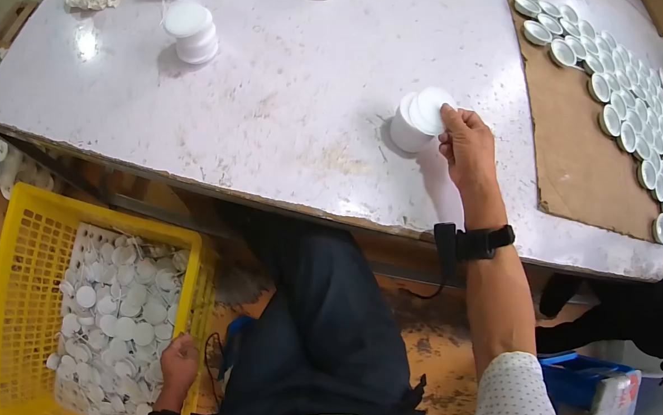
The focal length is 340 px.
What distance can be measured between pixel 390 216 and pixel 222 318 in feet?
2.772

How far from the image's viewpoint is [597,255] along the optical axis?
0.513m

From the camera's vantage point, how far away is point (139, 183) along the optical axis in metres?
1.134

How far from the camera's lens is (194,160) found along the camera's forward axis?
1.416 feet

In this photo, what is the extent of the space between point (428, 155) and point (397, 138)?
52 millimetres

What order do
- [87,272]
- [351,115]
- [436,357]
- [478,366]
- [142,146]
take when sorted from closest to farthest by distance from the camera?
[478,366]
[142,146]
[351,115]
[87,272]
[436,357]

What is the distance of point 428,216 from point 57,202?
84.7 cm

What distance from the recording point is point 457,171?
16.60 inches

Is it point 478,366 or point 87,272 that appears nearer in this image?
point 478,366

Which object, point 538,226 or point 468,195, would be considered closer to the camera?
point 468,195

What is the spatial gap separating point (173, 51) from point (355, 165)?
0.338 metres

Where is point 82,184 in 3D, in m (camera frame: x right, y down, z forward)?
(-0.838, -0.059, 0.934)

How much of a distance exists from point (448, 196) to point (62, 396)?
1.336m

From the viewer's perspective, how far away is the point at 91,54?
1.433ft

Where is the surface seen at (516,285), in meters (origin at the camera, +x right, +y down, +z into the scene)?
(0.214, 0.094, 0.350)

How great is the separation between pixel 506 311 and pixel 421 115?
0.880 feet

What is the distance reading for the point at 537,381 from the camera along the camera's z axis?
10.56 inches

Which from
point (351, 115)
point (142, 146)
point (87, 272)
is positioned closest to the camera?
point (142, 146)

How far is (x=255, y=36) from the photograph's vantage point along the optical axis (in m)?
0.495

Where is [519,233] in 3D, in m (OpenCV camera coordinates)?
(0.304, 0.048, 0.493)

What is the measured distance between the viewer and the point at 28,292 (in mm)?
710

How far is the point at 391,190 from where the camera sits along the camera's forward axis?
1.534 feet

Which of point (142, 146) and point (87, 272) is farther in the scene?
point (87, 272)
